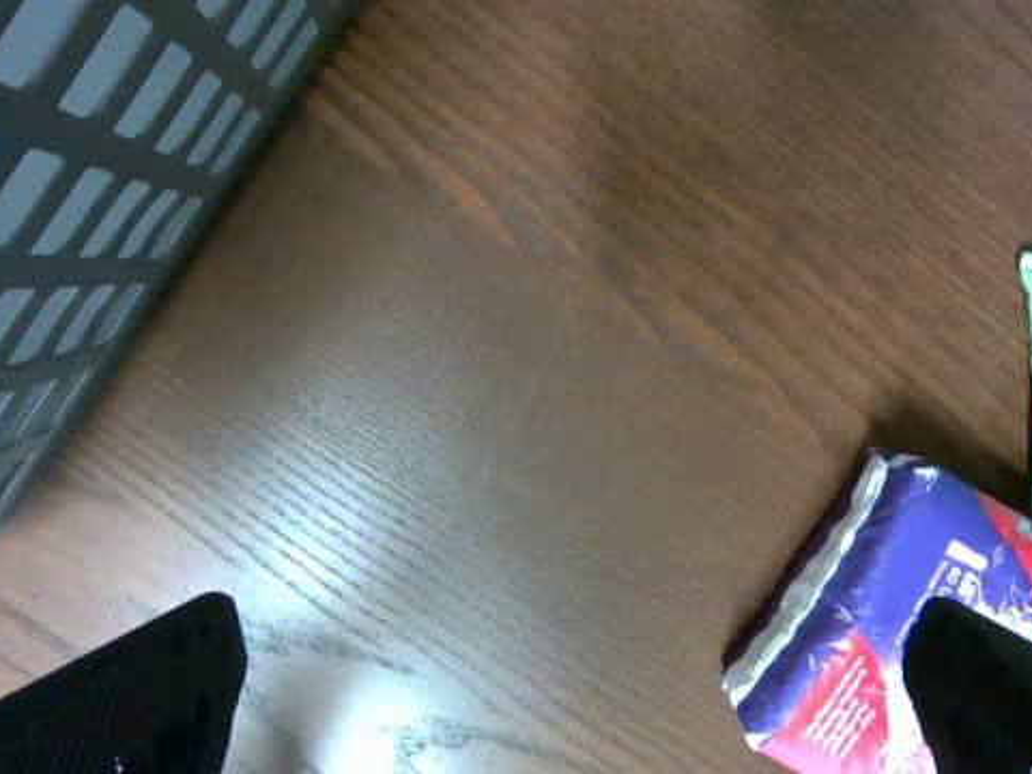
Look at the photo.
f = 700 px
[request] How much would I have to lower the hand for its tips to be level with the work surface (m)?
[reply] 0.213
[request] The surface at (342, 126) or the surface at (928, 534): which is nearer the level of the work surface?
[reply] surface at (342, 126)
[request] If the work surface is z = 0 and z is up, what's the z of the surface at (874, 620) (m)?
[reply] 0.055
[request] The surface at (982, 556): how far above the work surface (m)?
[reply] 0.055
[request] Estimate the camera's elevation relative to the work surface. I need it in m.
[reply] 0.304
